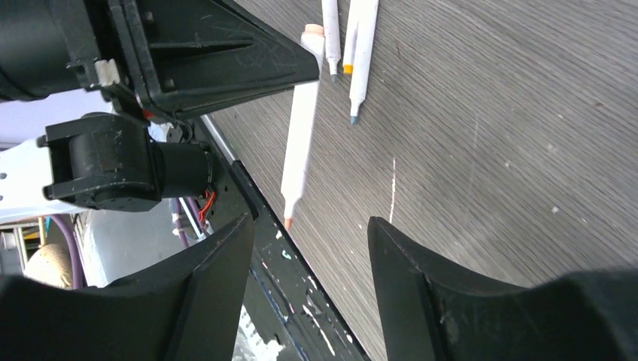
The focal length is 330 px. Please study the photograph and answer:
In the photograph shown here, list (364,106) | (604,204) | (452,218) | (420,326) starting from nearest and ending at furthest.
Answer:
(420,326) → (604,204) → (452,218) → (364,106)

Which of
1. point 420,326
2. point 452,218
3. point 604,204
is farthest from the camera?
point 452,218

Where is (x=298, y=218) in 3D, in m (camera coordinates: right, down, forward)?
(-0.016, 0.031, 0.303)

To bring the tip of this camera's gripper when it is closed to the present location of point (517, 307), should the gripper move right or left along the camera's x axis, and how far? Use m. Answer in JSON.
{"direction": "right", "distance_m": 0.031}

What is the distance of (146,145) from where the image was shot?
0.311 meters

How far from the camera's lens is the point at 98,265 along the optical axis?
0.675 metres

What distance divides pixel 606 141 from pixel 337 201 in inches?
6.80

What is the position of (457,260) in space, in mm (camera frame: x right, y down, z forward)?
(93, 50, 211)

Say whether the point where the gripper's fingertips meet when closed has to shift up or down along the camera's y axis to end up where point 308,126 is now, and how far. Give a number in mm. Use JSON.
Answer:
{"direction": "up", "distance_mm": 48}

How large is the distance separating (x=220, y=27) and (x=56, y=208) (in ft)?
0.765

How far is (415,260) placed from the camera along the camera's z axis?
0.299 ft

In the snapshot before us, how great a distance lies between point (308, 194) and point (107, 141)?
0.180 meters

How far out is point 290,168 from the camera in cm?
17.2

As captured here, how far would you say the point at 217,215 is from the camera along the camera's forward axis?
1.222 ft

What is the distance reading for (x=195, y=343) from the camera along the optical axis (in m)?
0.079

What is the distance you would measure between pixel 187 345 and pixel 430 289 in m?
0.056

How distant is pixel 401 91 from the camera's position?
233mm

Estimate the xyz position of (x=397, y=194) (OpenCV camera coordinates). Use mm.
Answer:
(60, 7, 238)

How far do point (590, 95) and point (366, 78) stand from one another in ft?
0.445

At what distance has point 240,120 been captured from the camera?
1.165 feet

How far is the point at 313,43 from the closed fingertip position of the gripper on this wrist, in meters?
0.094

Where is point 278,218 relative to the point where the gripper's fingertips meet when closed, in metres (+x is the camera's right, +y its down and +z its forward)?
(-0.033, 0.016, 0.176)

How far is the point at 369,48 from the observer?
0.797 feet

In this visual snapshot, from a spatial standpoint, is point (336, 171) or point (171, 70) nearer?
point (171, 70)

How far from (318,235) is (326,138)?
84 millimetres

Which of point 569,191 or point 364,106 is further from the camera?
point 364,106

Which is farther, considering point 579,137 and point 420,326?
point 579,137
